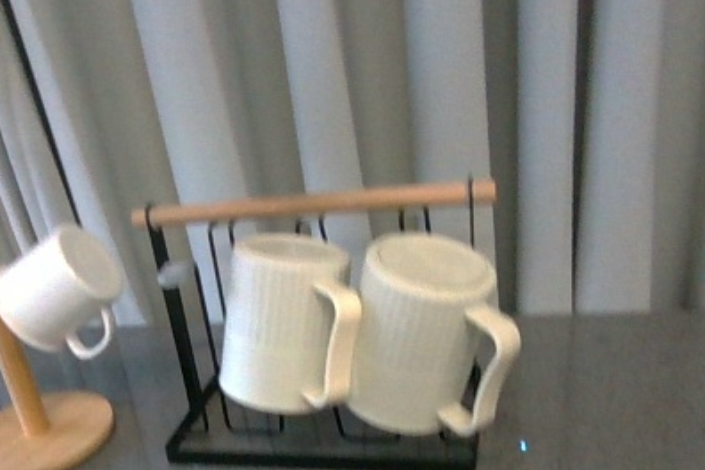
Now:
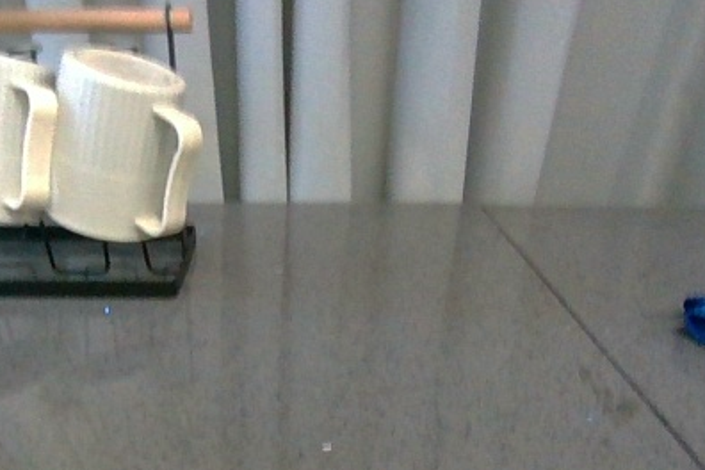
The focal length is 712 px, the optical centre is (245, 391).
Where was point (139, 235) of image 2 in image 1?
[441, 427]
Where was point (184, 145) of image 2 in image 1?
[502, 355]
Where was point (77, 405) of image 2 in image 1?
out of view
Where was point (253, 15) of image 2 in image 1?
[539, 127]
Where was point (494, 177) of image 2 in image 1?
out of view
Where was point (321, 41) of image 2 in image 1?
[620, 148]
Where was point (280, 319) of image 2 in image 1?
out of view
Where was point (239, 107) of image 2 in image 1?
[519, 219]
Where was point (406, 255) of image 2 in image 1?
out of view
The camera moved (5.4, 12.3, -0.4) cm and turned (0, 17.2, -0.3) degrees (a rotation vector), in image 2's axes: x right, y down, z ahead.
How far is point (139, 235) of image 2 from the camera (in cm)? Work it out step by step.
Match in image 1: (441, 427)
Lens distortion: small
With the camera's turn undone = (441, 427) rotated by (0, -17.2, 0.3) degrees = (222, 426)
Shift in y = 426 - 235 = 191 px
Pixels from centre = 426 - 391 = 35 px
Depth = (focal length * move down - pixels from centre * move ahead) / shift = (712 * 12.3 - 35 * (-0.4)) / 191 = (8757.6 - (-14)) / 191 = 8771.6 / 191 = 45.9 cm
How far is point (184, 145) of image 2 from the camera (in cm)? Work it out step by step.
Match in image 1: (502, 355)
Lens distortion: small
With the camera's turn undone = (502, 355) rotated by (0, -17.2, 0.3) degrees = (278, 358)
Shift in y = 358 - 145 = 213 px
Pixels from centre = 358 - 391 = -33 px
Depth = (focal length * move down - pixels from centre * move ahead) / shift = (712 * 12.3 - (-33) * (-0.4)) / 213 = (8757.6 - 13.2) / 213 = 8744.4 / 213 = 41.1 cm
